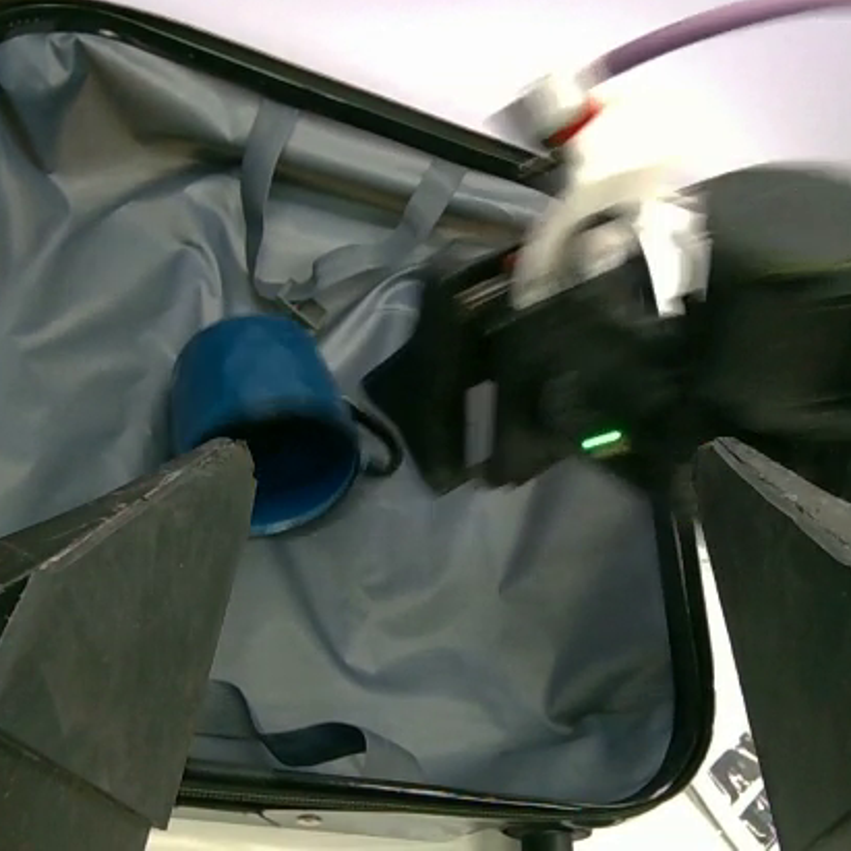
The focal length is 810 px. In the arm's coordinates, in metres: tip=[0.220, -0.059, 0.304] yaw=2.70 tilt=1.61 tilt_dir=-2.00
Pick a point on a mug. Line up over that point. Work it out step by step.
Mug: at (268, 444)
Where the gripper would land: (267, 758)
Offset right in the image: about -0.022 m
Offset up in the image: about 0.161 m
Image right, in the arm's axes = (cos(yaw), sin(yaw)) = (cos(2.70), sin(2.70)) = (-0.904, 0.427)
Image up, in the arm's axes = (-sin(yaw), cos(yaw)) = (-0.427, -0.904)
Move = offset right * image right + offset up * image up = -0.022 * (-0.904, 0.427) + 0.161 * (-0.427, -0.904) = (-0.049, -0.155) m
Goal = tip + move = (0.220, -0.059) + (-0.049, -0.155) = (0.171, -0.214) m
Length of the move = sqrt((-0.049)^2 + (-0.155)^2) = 0.163 m
Lined up before moving (within 0.02 m)? 0.163 >= 0.02, so no
